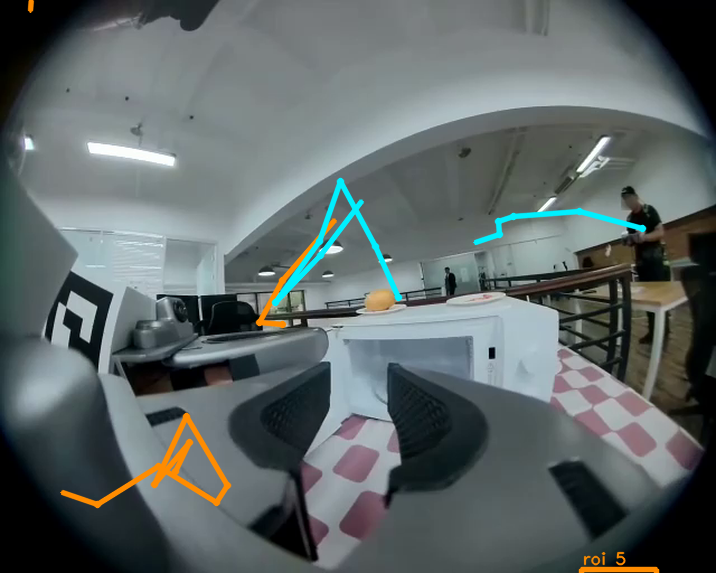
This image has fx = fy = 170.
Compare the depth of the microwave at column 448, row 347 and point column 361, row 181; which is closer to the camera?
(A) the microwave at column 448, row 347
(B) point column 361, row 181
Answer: A
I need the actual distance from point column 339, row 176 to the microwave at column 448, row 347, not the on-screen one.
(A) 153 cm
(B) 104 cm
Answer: A
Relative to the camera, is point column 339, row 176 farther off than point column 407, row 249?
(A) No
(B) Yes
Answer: A
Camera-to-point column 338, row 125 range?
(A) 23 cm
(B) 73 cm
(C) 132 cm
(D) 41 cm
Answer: C
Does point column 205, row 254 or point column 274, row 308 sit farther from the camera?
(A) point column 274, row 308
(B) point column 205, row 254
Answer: A
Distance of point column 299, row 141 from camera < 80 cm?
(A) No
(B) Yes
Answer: A
